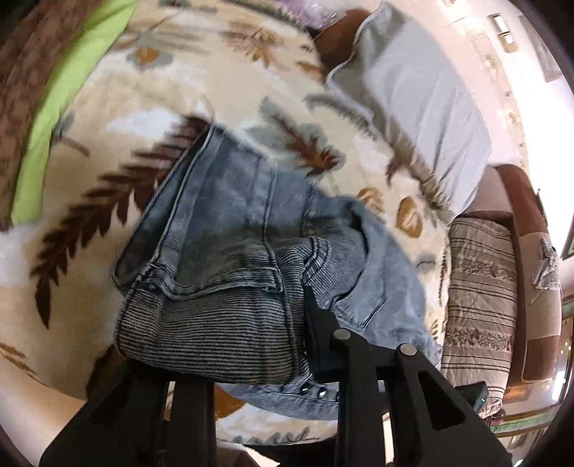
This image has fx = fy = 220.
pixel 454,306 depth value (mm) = 514
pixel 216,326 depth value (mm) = 82
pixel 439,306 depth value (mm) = 472
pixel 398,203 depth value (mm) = 415
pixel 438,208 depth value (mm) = 567
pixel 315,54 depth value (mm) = 387
